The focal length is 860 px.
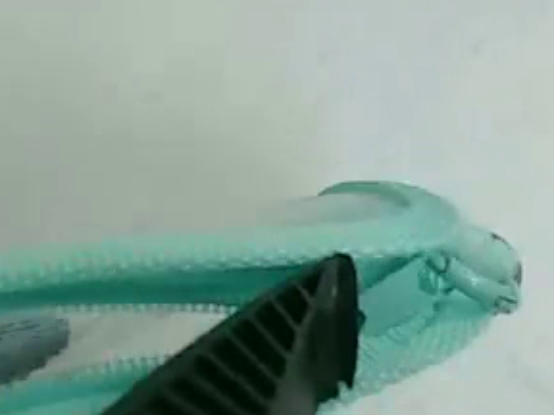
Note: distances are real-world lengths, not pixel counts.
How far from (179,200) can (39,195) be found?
4.9 centimetres

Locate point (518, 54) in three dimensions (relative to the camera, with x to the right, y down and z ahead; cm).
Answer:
(9.2, -5.9, 32.3)

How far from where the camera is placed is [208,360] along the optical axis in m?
0.108

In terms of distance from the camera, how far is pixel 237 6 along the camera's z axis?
337 mm

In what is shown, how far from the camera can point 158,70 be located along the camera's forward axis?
13.15 inches

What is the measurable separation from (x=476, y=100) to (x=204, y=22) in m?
0.108

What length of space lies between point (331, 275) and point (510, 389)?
189mm

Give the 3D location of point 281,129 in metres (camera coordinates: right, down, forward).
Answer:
(0.002, -0.029, 0.324)

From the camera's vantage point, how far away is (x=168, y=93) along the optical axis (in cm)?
33.2

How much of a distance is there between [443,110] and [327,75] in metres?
0.046

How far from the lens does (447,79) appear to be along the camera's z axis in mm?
323

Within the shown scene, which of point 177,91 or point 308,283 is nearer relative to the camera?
point 308,283

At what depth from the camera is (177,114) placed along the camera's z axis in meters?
0.329

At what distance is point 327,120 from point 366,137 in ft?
0.052

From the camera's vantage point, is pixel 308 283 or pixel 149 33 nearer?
pixel 308 283

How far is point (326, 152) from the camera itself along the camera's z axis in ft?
1.048

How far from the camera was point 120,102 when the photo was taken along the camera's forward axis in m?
0.332

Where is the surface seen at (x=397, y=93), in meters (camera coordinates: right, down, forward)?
(0.045, -0.043, 0.323)

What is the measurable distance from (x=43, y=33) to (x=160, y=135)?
61 millimetres

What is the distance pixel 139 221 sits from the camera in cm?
31.9

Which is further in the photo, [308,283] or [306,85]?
[306,85]
